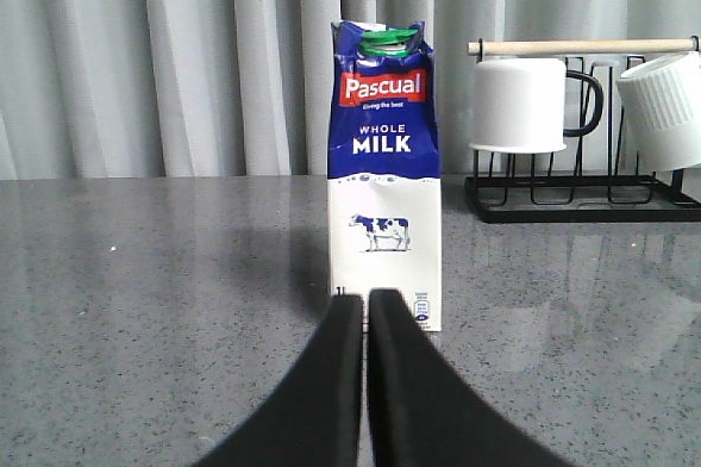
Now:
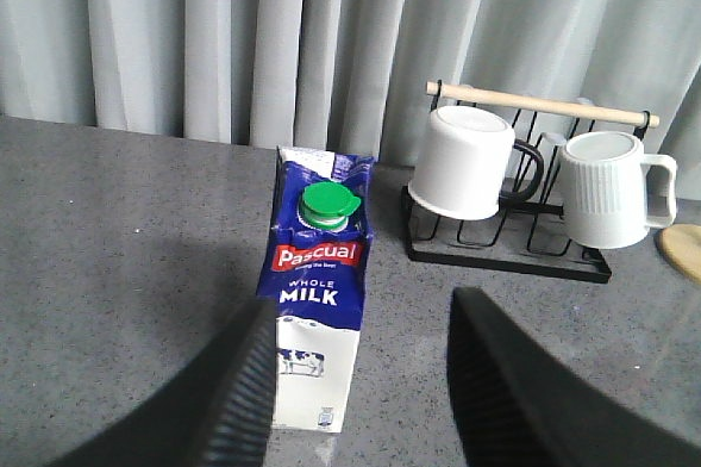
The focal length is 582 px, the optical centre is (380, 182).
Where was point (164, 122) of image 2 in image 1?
[228, 166]
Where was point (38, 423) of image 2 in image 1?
[120, 346]
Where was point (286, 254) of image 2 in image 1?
[352, 83]
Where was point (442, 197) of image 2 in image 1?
[504, 134]
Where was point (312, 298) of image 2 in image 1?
[385, 148]
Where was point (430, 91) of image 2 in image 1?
[472, 50]
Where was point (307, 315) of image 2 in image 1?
[383, 170]
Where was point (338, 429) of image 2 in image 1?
[438, 326]
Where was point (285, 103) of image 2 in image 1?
hidden
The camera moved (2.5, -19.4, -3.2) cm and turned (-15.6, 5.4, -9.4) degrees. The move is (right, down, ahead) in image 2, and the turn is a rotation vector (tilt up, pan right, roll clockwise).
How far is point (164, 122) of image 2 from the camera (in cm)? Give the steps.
Match in image 1: (228, 166)
Lens distortion: small
Without the rotation = (228, 166) rotated by (15.6, -5.4, 9.4) degrees = (177, -33)
Disparity in y = -33 − 122 = -155 px
Pixels from centre = -33 − 182 = -215 px
Depth = (focal length × move down − pixels from centre × move ahead) / disparity = (582 × (-19.4) − (-215) × (-3.2)) / (-155) = (-11290.8 − 688) / (-155) = -11978.8 / (-155) = 77.3 cm
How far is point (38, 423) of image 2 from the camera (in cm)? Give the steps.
Match in image 1: (120, 346)
Lens distortion: small
Without the rotation = (120, 346) rotated by (15.6, -5.4, 9.4) degrees = (49, 138)
Disparity in y = 138 − 423 = -285 px
Pixels from centre = 138 − 182 = -44 px
Depth = (focal length × move down − pixels from centre × move ahead) / disparity = (582 × (-19.4) − (-44) × (-3.2)) / (-285) = (-11290.8 − 140.8) / (-285) = -11431.6 / (-285) = 40.1 cm
